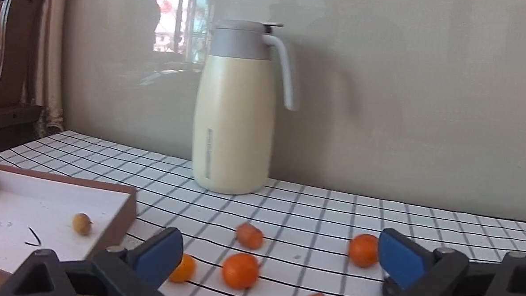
Teleop here, how wide is the orange fruit at <239, 270> so I can set the jaws? In inches, please. 1.5
Let me know the depth of the orange fruit at <239, 270>. In inches, please. 12.6
